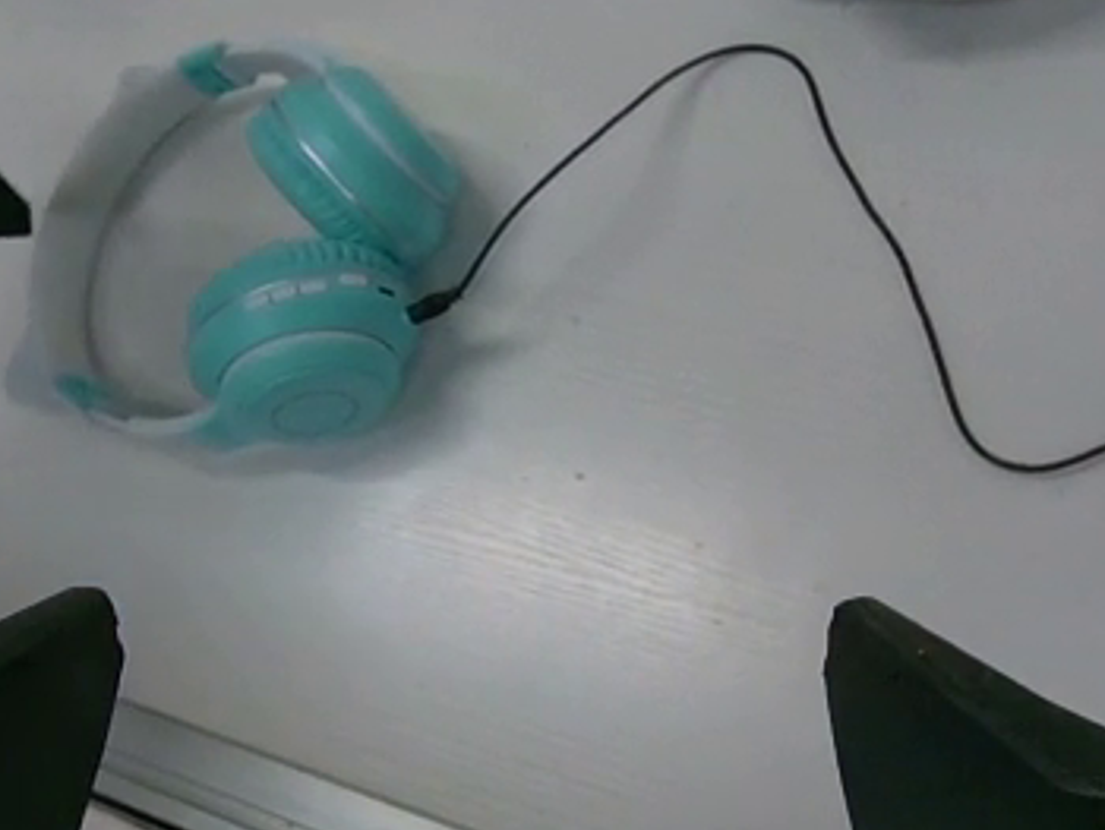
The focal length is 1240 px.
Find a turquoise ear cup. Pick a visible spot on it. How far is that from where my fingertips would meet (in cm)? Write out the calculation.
Where the fingertips would meet: at (465, 621), depth ≈ 14.9 cm
Turquoise ear cup: at (336, 140), depth ≈ 45.3 cm
Forward = object depth - fingertip depth = 45.3 - 14.9 = 30.4 cm
Right of the fingertips ≈ -5.9 cm
Down from the fingertips ≈ -13.7 cm
Straight-line distance = √(forward² + right² + down²) = √(30.4² + (-5.9)² + (-13.7)²) = 33.9 cm
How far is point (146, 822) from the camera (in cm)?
49.5
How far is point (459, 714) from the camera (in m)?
0.46
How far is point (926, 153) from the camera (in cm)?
45.4
